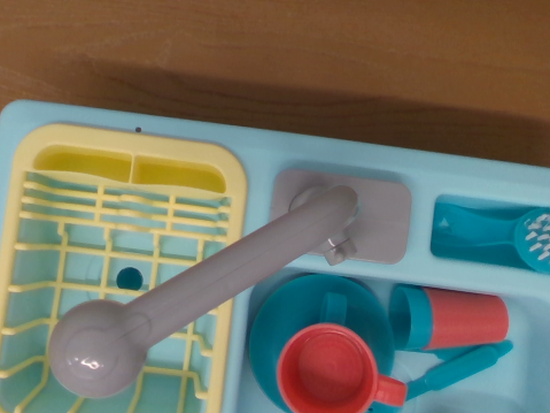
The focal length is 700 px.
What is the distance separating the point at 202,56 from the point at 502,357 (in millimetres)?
309

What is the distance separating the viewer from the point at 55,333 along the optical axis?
0.762 ft

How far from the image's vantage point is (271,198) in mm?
427

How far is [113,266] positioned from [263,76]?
0.185 meters

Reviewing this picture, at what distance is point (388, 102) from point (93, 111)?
0.230 metres

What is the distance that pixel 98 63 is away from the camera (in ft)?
1.741

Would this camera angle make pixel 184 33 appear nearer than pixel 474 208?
No

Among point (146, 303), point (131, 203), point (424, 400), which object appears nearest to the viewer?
point (146, 303)

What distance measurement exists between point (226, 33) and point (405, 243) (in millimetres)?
225

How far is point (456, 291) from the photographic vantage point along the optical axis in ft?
1.563

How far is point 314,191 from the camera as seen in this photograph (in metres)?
0.418

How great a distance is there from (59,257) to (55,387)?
0.085 meters

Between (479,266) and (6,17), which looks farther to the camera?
(6,17)

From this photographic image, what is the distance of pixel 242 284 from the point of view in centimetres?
25.5

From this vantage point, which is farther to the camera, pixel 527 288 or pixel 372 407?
pixel 372 407

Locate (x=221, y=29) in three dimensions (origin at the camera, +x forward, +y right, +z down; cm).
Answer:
(53.8, -4.2, -13.6)

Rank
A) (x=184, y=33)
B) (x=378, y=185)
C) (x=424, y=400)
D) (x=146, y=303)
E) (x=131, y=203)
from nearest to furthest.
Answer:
(x=146, y=303) < (x=378, y=185) < (x=131, y=203) < (x=424, y=400) < (x=184, y=33)

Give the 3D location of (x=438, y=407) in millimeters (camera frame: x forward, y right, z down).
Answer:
(498, 113, 140)

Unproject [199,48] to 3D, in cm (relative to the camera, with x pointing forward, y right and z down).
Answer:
(53.6, -5.8, -12.1)

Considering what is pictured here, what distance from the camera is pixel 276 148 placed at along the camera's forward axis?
43.8cm

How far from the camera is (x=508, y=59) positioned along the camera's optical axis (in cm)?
55.3

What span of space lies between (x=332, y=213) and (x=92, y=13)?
1.095ft

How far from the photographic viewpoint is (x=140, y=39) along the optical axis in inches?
21.01
